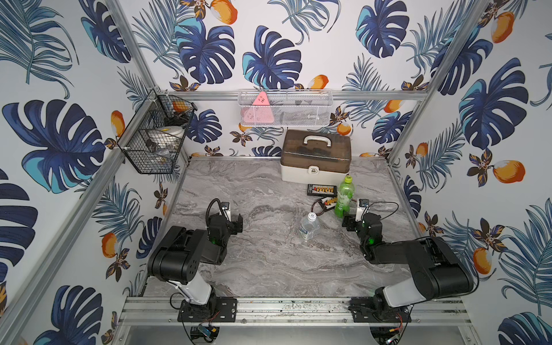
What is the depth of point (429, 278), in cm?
44.8
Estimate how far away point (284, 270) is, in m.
0.854
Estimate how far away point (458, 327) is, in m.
0.735
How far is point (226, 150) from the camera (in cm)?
125.4
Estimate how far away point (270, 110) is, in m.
0.939
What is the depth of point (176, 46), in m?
0.814
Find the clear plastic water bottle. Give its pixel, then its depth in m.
(308, 228), 0.820 m
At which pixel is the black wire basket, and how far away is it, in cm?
(152, 144), 83.7 cm
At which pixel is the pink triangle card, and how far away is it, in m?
(260, 112), 0.891 m
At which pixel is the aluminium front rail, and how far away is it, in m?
(267, 311), 0.771 m
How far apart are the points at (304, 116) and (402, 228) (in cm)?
66.9
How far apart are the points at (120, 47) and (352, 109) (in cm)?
96.8
